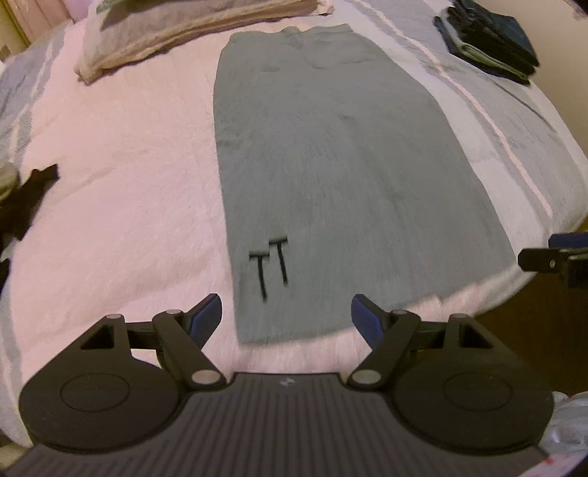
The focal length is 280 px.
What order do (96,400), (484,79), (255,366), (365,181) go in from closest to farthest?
1. (96,400)
2. (255,366)
3. (365,181)
4. (484,79)

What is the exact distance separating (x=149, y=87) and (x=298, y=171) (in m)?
0.433

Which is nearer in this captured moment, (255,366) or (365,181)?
(255,366)

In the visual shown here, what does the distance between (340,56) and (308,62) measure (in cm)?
8.5

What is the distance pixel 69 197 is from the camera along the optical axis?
42.2 centimetres

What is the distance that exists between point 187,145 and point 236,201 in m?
0.161

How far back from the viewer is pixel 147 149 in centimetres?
45.2

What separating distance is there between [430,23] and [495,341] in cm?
103.2

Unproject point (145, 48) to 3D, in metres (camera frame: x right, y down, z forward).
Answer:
(-0.379, -0.502, 0.538)

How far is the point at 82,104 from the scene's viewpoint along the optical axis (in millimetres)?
513

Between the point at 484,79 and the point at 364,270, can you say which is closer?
the point at 364,270

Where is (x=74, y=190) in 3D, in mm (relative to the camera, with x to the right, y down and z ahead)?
(-428, -91, 427)

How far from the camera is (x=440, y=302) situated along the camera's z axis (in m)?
0.341

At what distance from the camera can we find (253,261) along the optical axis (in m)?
0.360

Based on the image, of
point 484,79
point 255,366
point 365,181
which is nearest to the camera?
point 255,366

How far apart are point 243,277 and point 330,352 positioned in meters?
0.149

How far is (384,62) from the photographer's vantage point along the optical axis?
1.751ft

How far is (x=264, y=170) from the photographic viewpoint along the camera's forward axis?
16.38 inches

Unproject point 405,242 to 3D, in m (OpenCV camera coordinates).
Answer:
(0.168, 0.010, 0.366)

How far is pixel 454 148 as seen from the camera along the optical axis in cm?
43.1

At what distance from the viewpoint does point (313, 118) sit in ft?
1.499

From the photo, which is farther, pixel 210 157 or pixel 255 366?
pixel 210 157

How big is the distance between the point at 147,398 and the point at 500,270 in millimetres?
493
